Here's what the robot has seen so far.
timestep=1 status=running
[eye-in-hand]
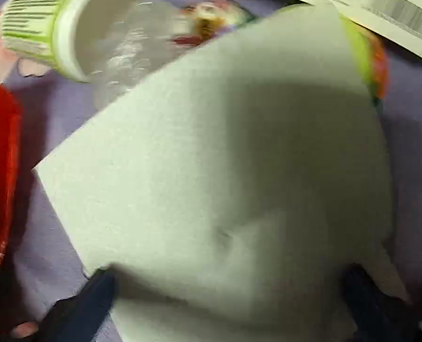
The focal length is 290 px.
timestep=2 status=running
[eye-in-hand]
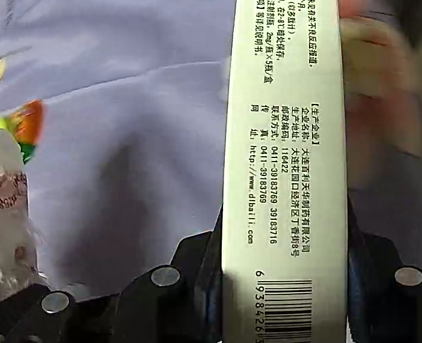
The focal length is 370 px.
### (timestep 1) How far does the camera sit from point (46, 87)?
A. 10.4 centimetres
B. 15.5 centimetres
B.

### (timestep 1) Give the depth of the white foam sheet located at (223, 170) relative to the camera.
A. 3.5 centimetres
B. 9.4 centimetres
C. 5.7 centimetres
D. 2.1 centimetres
B.

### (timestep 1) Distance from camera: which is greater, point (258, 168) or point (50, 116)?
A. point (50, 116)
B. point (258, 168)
A.

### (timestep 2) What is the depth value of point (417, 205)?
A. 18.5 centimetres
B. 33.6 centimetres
A.

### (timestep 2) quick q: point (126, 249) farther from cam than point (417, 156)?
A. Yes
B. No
A.

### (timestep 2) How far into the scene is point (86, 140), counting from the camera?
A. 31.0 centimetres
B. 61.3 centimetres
A.

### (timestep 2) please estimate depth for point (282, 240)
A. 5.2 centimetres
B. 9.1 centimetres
B.

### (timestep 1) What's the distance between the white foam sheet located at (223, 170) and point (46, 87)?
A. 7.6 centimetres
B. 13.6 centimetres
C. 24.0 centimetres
B.

